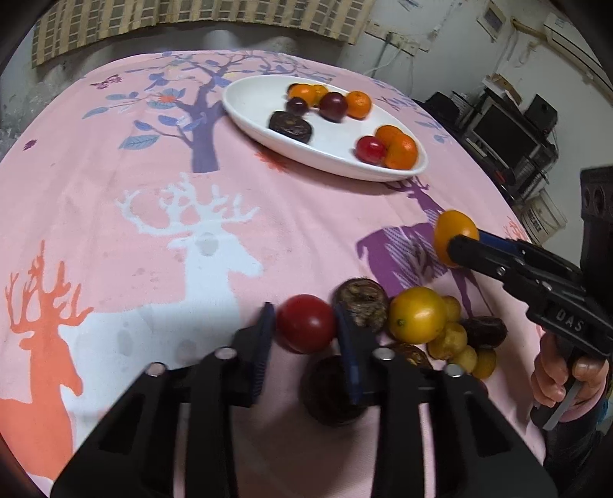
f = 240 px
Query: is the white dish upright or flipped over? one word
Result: upright
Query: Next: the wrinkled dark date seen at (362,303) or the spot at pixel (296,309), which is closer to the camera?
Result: the spot at pixel (296,309)
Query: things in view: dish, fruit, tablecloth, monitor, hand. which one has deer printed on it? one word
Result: tablecloth
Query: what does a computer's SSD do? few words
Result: stores data long-term
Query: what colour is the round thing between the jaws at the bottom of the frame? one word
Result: red
